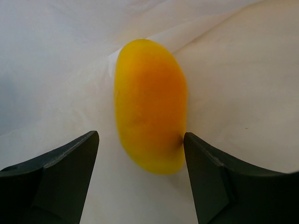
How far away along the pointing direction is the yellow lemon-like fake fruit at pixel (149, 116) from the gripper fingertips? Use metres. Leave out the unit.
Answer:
0.015
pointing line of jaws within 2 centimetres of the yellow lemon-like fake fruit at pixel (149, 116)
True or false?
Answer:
True
